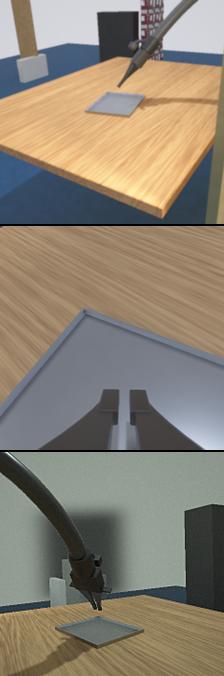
The tray at [125, 363] is it farther from camera than point [210, 428]? Yes or no? -> yes
Which object lies further away from the lens, point [24, 263] or point [210, 343]? -> point [24, 263]
Point [134, 331] nearer to the lens than point [131, 235]? Yes or no? -> yes
